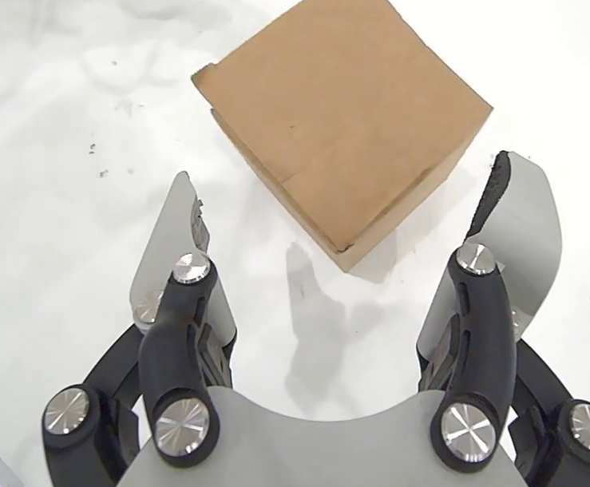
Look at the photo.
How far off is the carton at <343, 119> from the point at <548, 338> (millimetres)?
About 151 millimetres, straight-line.

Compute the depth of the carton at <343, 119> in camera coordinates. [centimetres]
About 13.1 centimetres from the camera.

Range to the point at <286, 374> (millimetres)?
Roughly 206 millimetres from the viewpoint.

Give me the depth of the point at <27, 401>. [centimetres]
Around 22.9 centimetres.

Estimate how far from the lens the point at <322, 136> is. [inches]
Roughly 5.2 inches from the viewpoint.

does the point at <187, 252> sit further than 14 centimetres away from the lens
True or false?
false

